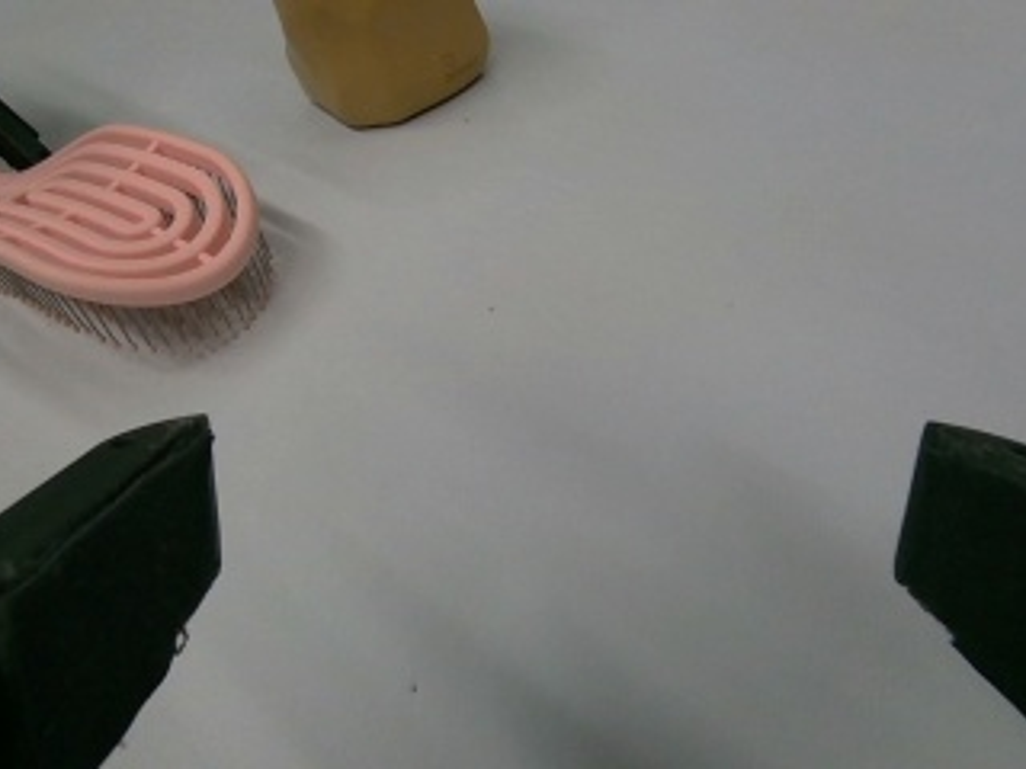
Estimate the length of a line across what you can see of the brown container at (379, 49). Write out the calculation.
Actual size ≈ 8.0 cm
Opposite edges: (293, 64), (485, 64)
Apparent size = 485 - 293 = 192 px
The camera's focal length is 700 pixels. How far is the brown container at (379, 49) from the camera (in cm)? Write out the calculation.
Distance from the camera = focal length * actual size / apparent size = 700 * 8.0 / 192 = 29.2 cm
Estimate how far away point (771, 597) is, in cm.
14.6
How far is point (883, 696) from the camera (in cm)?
13.0
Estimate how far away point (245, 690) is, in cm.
15.0
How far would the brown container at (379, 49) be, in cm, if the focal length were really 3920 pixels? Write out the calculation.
Distance from the camera = focal length * actual size / apparent size = 3920 * 8.0 / 192 = 163.3 cm
